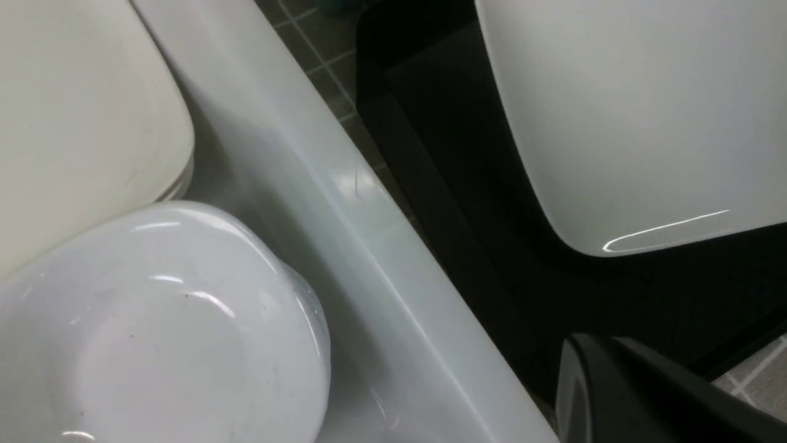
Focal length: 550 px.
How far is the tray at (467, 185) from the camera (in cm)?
33.4
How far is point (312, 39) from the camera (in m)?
0.362
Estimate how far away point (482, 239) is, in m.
0.331
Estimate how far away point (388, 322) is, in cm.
20.6
